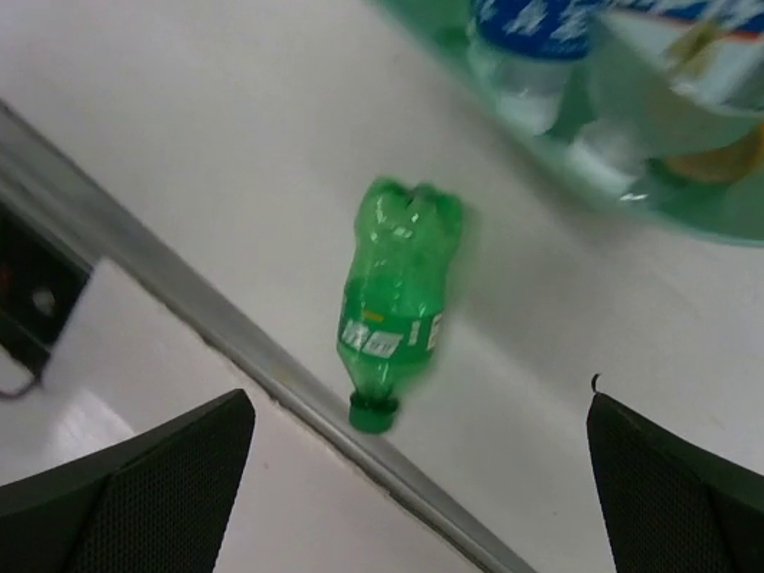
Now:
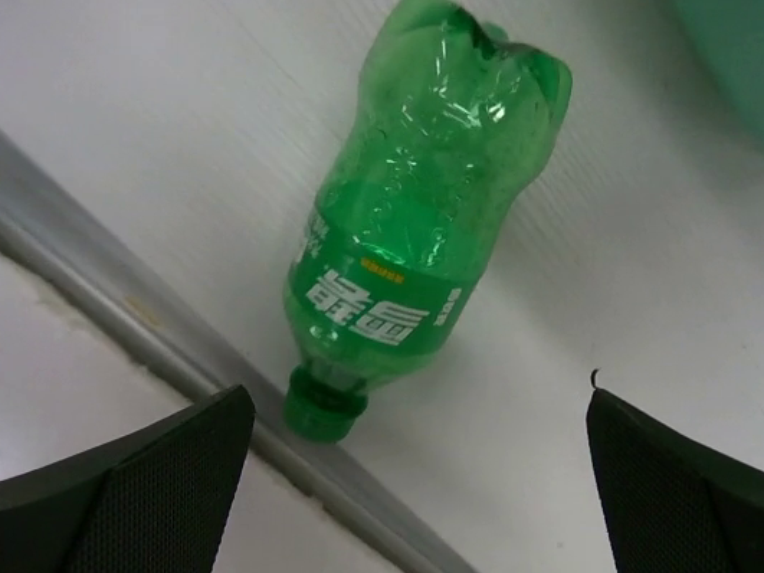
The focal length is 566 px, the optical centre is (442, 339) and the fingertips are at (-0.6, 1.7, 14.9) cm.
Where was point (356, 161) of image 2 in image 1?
[358, 265]
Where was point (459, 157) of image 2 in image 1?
[404, 253]
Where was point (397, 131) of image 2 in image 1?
[373, 246]
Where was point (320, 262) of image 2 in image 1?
[346, 318]
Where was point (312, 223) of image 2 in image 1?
[343, 300]
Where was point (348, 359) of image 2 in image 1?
[372, 373]
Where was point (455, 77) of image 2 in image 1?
[391, 214]
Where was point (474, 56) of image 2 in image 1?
[399, 201]
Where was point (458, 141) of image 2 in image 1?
[401, 245]
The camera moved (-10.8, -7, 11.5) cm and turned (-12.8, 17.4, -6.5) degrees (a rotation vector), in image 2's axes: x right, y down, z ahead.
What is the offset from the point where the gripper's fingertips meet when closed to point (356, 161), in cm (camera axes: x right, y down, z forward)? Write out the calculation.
Match in image 1: (358, 265)
Lens distortion: small
Without the rotation = (358, 265) rotated by (12.8, -17.4, 6.5) degrees = (175, 93)
Shift in x = 175 - 356 = -181 px
Pixels from centre = 175 - 442 = -267 px
Depth = (focal length × move right - pixels from centre × move ahead) / shift = (566 × (-10.8) - (-267) × 11.5) / (-181) = (-6112.8 - (-3070.5)) / (-181) = -3042.3 / (-181) = 16.8 cm
Right of the camera = (x - centre x) × depth / focal length = (356 - 442) × 16.8 / 566 = -2.6 cm
Down from the camera = (y - centre y) × depth / focal length = (161 - 339) × 16.8 / 566 = -5.3 cm
From the fingertips = (right, down, depth) - fingertips = (-2.6, -5.3, 16.8) - (-0.6, 1.7, 14.9) = (-2.0, -7.0, 1.9) cm
Would closing now pinch that exact spot? no
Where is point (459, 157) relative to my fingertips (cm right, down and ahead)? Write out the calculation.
Match in image 1: (404, 253)
Lens distortion: small
Without the rotation = (404, 253) rotated by (12.8, -17.4, 6.5) degrees = (233, 90)
Shift in x = 233 - 459 = -226 px
Pixels from centre = 233 - 442 = -209 px
Depth = (focal length × move right - pixels from centre × move ahead) / shift = (566 × (-10.8) - (-209) × 11.5) / (-226) = (-6112.8 - (-2403.5)) / (-226) = -3709.3 / (-226) = 16.4 cm
Right of the camera = (x - centre x) × depth / focal length = (459 - 442) × 16.4 / 566 = 0.5 cm
Down from the camera = (y - centre y) × depth / focal length = (157 - 339) × 16.4 / 566 = -5.3 cm
From the fingertips = (right, down, depth) - fingertips = (0.5, -5.3, 16.4) - (-0.6, 1.7, 14.9) = (1.1, -7.0, 1.5) cm
Would closing now pinch that exact spot? no
